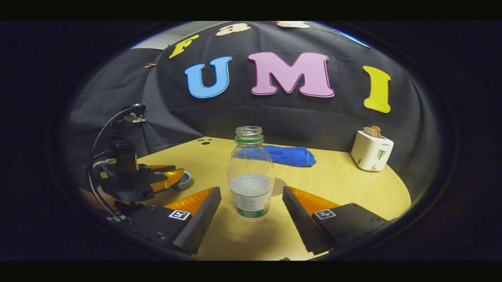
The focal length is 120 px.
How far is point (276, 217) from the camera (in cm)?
21.7
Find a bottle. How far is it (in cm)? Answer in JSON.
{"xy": [251, 172], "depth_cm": 15.1}
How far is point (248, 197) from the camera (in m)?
0.160
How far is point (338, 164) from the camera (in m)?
0.425
